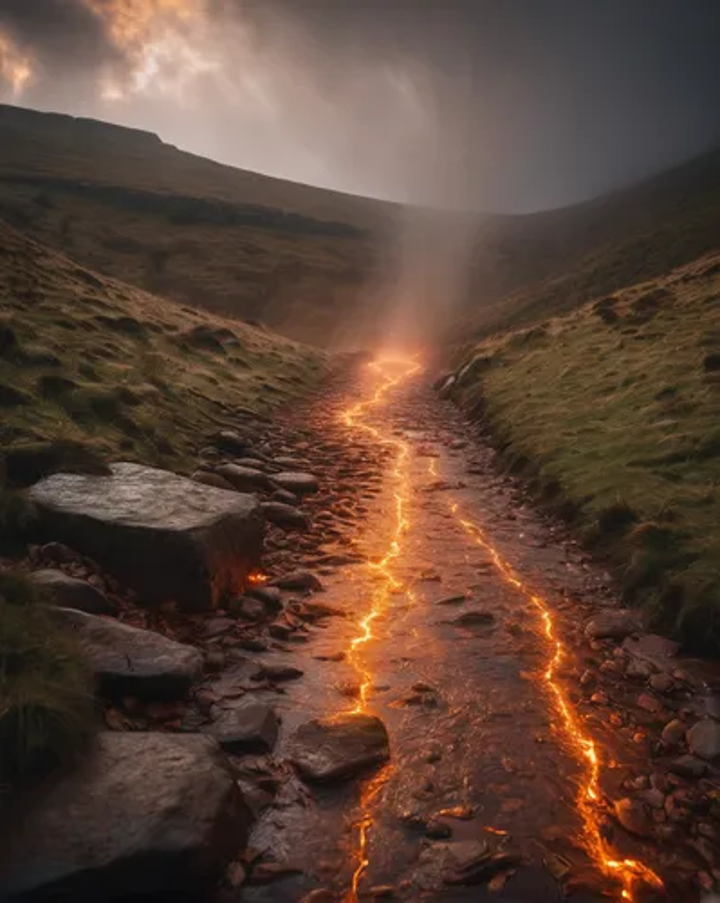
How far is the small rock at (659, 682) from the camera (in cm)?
695.3
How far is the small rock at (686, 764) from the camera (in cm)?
568.0
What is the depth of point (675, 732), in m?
6.17
